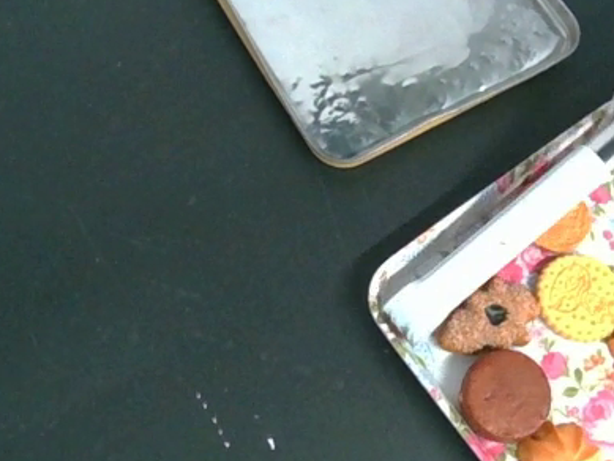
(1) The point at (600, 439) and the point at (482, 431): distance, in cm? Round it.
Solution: 7 cm.
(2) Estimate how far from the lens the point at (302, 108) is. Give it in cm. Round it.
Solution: 38 cm.
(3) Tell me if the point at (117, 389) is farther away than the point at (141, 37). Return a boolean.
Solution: False
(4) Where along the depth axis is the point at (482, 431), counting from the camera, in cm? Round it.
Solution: 31 cm.
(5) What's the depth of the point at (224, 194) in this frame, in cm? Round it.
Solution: 37 cm.
